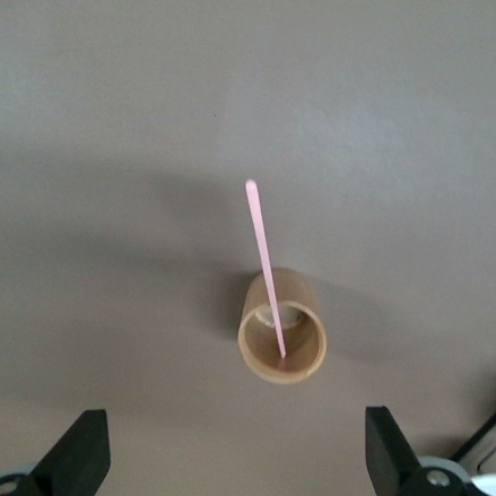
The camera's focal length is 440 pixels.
Operator: Along the hand's own axes, what displacement gets it to the pink chopstick? Roughly is fine.
Robot: right by 1 centimeter, up by 2 centimeters, forward by 22 centimeters
Operator: Looking at this frame, how far are the fingertips from the wooden cup? Roughly is fine.
Robot: 32 centimeters
